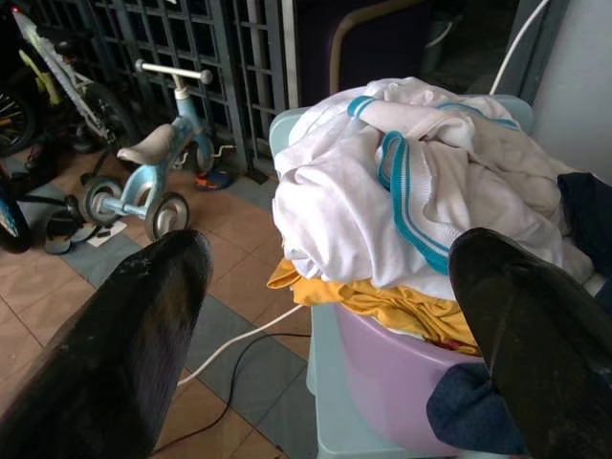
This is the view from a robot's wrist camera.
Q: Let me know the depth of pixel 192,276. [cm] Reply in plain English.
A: Pixel 192,276 is at a depth of 8.9 centimetres.
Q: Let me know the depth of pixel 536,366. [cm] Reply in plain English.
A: Pixel 536,366 is at a depth of 6.8 centimetres.
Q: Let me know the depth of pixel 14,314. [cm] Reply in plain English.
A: Pixel 14,314 is at a depth of 101.2 centimetres.
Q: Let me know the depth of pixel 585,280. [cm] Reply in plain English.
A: Pixel 585,280 is at a depth of 33.5 centimetres.
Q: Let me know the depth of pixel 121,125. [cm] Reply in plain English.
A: Pixel 121,125 is at a depth of 131.9 centimetres.
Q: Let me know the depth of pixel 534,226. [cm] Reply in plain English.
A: Pixel 534,226 is at a depth of 29.2 centimetres.
